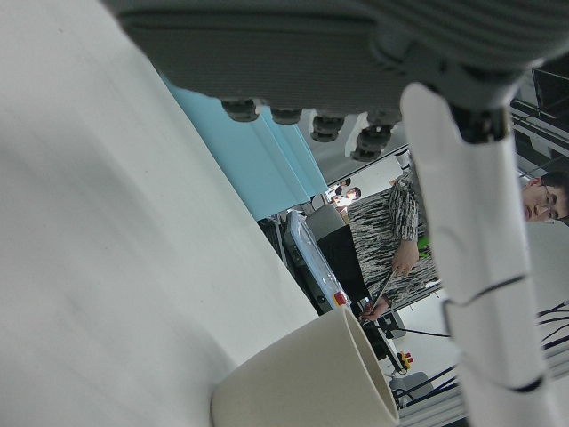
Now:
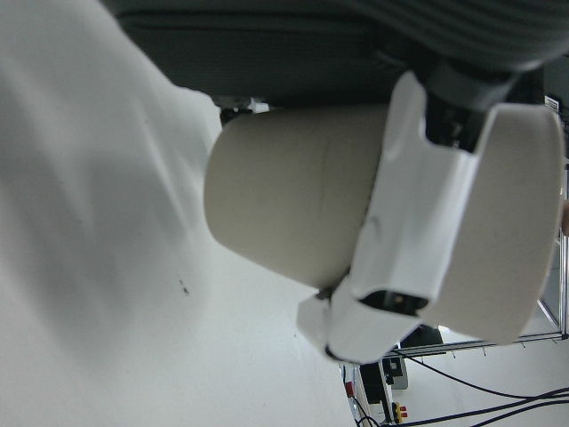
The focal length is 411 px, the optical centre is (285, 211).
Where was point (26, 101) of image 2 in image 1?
[167, 352]
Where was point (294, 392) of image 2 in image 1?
hidden
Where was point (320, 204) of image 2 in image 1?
[347, 377]
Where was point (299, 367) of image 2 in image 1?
hidden
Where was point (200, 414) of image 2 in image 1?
out of view
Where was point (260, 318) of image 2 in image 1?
hidden
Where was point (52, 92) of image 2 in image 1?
[170, 334]
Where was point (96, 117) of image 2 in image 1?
[186, 327]
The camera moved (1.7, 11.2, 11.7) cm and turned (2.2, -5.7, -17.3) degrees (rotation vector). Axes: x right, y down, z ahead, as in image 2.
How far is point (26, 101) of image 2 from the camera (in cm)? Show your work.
Same point in image 1: (167, 352)
Lens distortion: small
With the camera's turn undone = (167, 352) rotated by (-2.2, 5.7, 17.3) degrees = (170, 330)
Disparity in y = 330 - 101 = 229 px
Pixels from centre = 330 - 211 = 119 px
Depth = (focal length × move down - pixels from centre × move ahead) / disparity = (411 × 11.2 - 119 × 11.7) / 229 = (4603.2 - 1392.3) / 229 = 3210.9 / 229 = 14.0 cm
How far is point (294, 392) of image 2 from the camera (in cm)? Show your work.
Same point in image 1: hidden, so can't triangulate
Depth ≈ 38.5 cm
